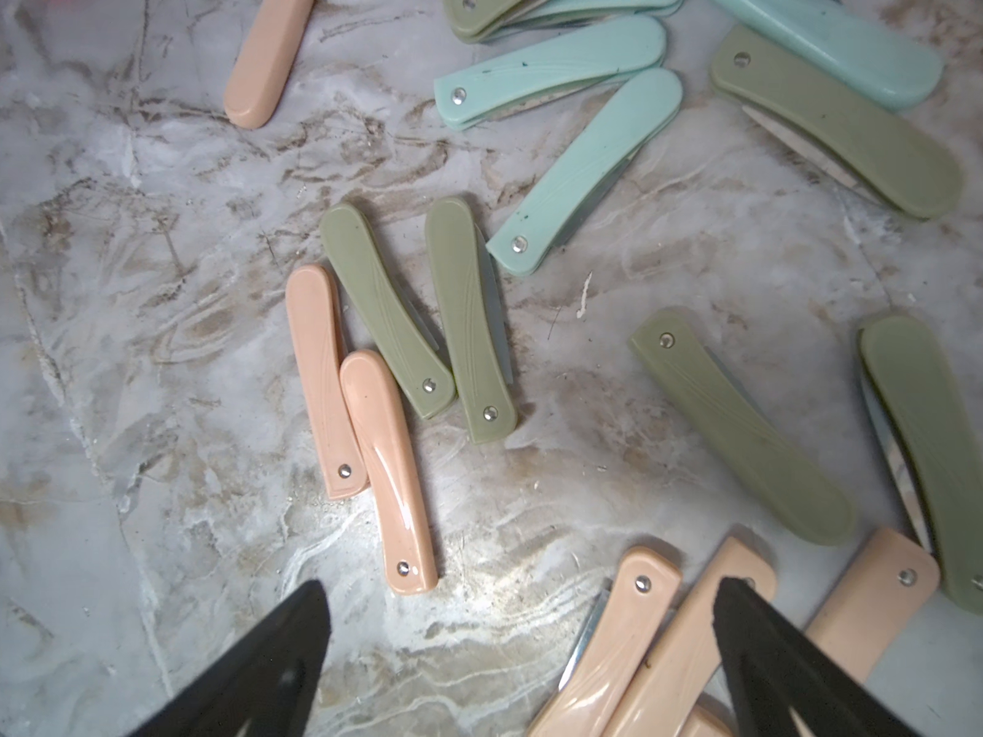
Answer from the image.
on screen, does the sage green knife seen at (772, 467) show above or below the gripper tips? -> above
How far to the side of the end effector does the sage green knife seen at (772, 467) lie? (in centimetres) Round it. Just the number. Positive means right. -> 9
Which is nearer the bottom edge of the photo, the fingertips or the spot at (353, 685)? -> the spot at (353, 685)
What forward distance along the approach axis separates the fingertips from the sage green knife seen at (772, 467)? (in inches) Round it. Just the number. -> 2
